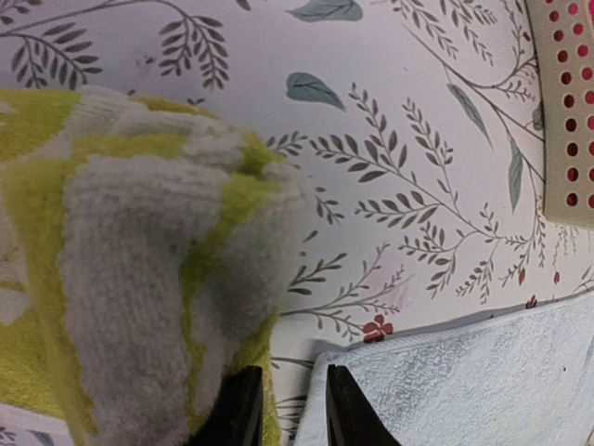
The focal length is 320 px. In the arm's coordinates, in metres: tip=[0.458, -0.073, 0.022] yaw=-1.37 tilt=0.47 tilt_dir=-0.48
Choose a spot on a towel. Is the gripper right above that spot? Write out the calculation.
Towel: at (151, 225)
Spot straight below the gripper: (279, 352)
Error right in the picture ~ -0.035 m
Error up in the picture ~ 0.054 m
Picture right, in the arm's axes = (cos(yaw), sin(yaw)) = (cos(-1.37), sin(-1.37)) = (0.199, -0.980)
Picture up, in the arm's axes = (-sin(yaw), cos(yaw)) = (0.980, 0.199)
Move = error right * picture right + error up * picture up = -0.035 * (0.199, -0.980) + 0.054 * (0.980, 0.199) = (0.046, 0.045) m
New position = tip + move = (0.458, -0.073) + (0.046, 0.045) = (0.504, -0.028) m
Length of the move = sqrt(0.046**2 + 0.045**2) = 0.064 m
Lined up (within 0.02 m)? 0.064 >= 0.02, so no
